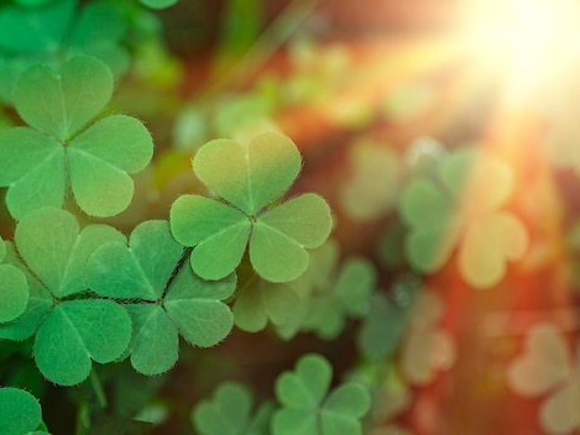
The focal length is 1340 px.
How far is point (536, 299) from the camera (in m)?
0.28
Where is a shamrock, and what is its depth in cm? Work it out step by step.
Pixel: (64, 298)
Edges: (50, 208), (79, 382)
Size in pixels = √((79 - 50)² + (382 - 208)²) = 176 px
Physical size ≈ 2.4 cm
Distance from the camera = focal length · physical size / size in pixels = 1340 · 2.4 / 176 = 18.3 cm
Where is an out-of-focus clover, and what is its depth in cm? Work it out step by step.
Pixel: (464, 218)
Edges: (453, 152), (476, 287)
Size in pixels = √((476 - 453)² + (287 - 152)²) = 137 px
Physical size ≈ 2.4 cm
Distance from the camera = focal length · physical size / size in pixels = 1340 · 2.4 / 137 = 23.5 cm
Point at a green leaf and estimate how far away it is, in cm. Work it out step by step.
Pixel: (68, 143)
Edges: (19, 218), (100, 62)
Size in pixels = √((100 - 19)² + (218 - 62)²) = 176 px
Physical size ≈ 2.6 cm
Distance from the camera = focal length · physical size / size in pixels = 1340 · 2.6 / 176 = 19.8 cm
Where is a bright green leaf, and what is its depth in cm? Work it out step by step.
Pixel: (249, 169)
Edges: (194, 171), (299, 167)
Size in pixels = √((299 - 194)² + (171 - 167)²) = 105 px
Physical size ≈ 1.5 cm
Distance from the camera = focal length · physical size / size in pixels = 1340 · 1.5 / 105 = 19.1 cm
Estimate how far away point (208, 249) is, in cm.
18.6
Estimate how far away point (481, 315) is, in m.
0.27
